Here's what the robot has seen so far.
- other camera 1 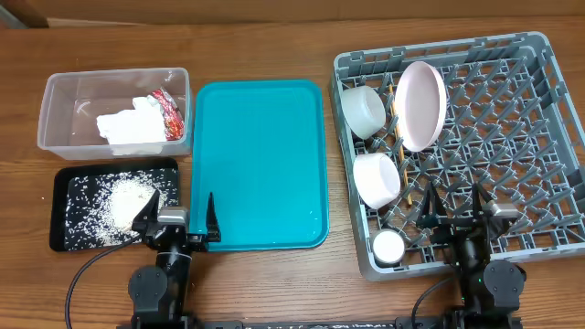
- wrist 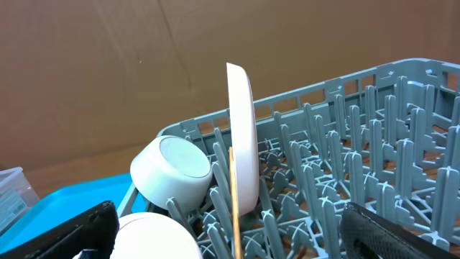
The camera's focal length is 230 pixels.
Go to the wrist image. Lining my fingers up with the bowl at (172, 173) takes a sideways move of 7.1 cm to the left.
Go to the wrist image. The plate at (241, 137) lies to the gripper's right.
